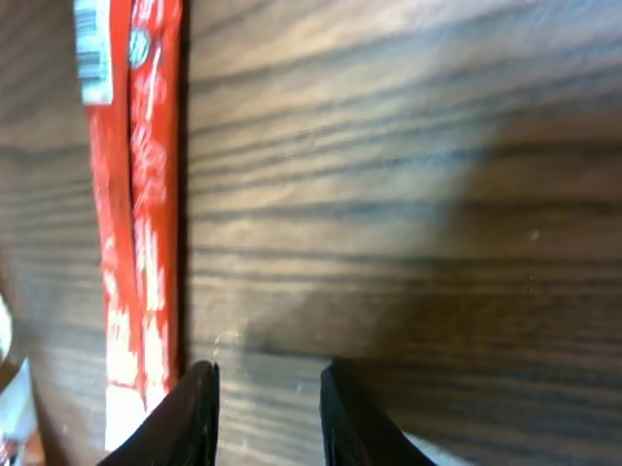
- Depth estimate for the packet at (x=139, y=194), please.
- 10.4 cm
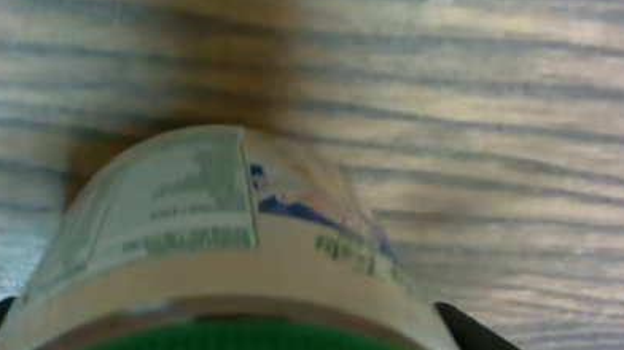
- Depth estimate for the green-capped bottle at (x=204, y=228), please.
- 7.0 cm
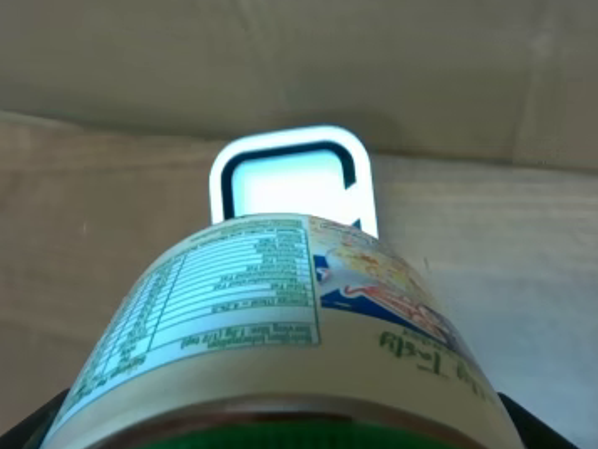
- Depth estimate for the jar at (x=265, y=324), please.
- 7.2 cm
